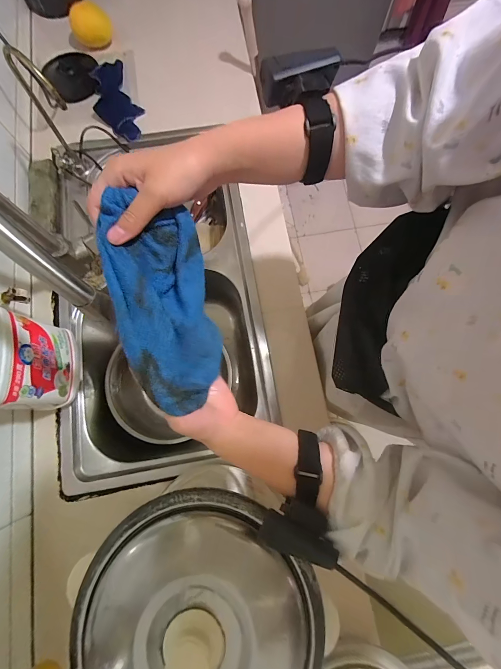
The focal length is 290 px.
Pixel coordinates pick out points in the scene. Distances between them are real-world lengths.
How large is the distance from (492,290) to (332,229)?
4.165 feet

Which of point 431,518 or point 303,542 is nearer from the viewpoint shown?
point 431,518

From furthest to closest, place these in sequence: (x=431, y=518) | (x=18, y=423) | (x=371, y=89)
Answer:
1. (x=18, y=423)
2. (x=371, y=89)
3. (x=431, y=518)

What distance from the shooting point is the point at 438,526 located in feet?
0.708

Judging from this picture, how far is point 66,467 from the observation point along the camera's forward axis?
1.719 ft

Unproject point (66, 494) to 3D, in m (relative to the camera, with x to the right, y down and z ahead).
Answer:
(-0.316, 0.275, 0.507)

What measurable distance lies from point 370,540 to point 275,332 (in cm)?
38.1

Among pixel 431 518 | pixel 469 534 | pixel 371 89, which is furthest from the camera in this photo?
pixel 371 89

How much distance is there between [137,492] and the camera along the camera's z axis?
55.4 centimetres

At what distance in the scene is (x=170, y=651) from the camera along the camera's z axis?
0.274m

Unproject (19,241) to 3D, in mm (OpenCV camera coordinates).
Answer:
(-183, -74, 234)

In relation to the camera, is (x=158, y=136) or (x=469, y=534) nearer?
(x=469, y=534)

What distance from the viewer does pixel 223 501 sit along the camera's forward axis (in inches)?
13.10

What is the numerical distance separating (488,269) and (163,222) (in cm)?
27.8

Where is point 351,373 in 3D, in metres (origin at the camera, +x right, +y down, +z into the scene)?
(0.127, 0.049, 0.372)

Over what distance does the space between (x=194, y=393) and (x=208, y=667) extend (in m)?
0.243

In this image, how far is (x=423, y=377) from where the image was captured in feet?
0.837

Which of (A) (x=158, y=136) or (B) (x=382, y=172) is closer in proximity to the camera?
(B) (x=382, y=172)

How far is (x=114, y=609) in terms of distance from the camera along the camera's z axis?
37.5cm

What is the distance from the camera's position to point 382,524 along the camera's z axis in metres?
0.265

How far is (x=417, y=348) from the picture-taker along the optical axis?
10.39 inches

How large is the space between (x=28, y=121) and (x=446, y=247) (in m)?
0.882

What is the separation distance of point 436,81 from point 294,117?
111 mm
